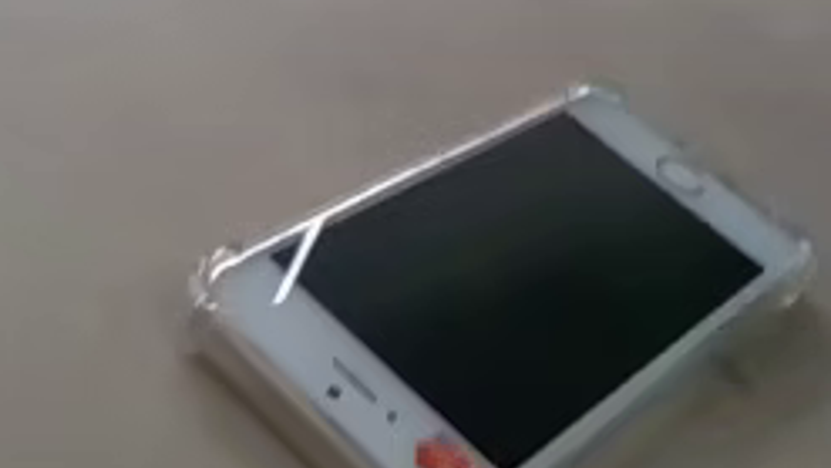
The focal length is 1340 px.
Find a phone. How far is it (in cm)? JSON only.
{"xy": [455, 335], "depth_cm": 21.7}
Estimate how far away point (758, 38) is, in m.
0.329
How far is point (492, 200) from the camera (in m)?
0.245
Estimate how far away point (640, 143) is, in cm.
27.2
